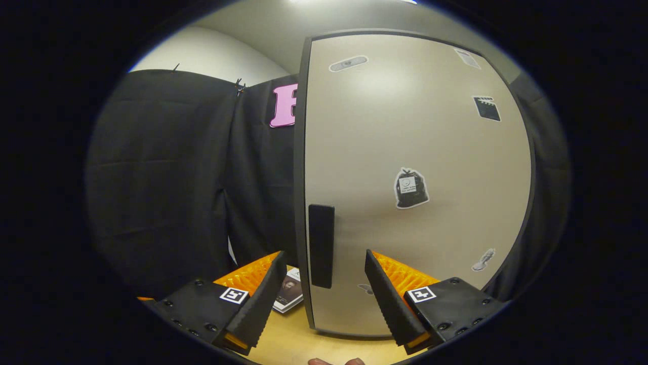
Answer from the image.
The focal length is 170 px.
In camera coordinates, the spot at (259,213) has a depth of 90.2 cm.
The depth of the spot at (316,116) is 21.5 cm.
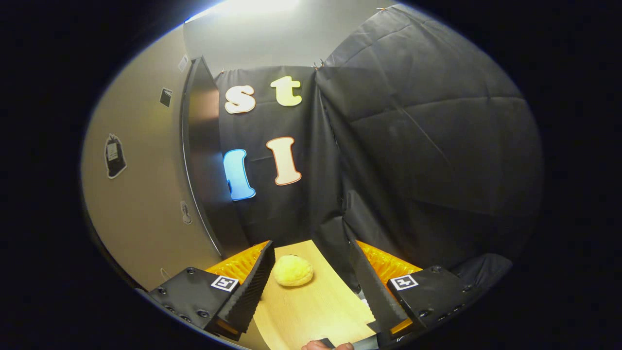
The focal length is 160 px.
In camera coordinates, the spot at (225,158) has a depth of 73.1 cm.
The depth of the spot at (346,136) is 77.9 cm.
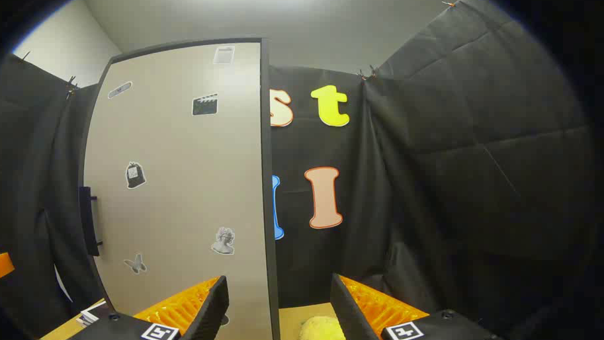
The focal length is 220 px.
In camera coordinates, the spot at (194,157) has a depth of 32.1 cm.
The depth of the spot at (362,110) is 120.2 cm.
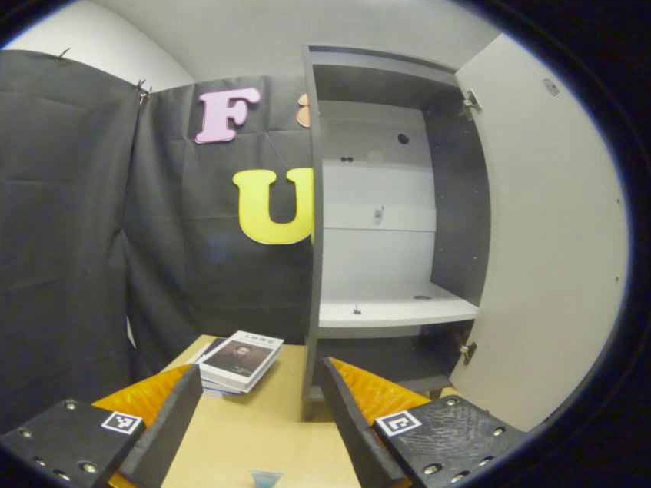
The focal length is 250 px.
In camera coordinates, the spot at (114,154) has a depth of 75.0 cm.
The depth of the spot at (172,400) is 7.7 cm.
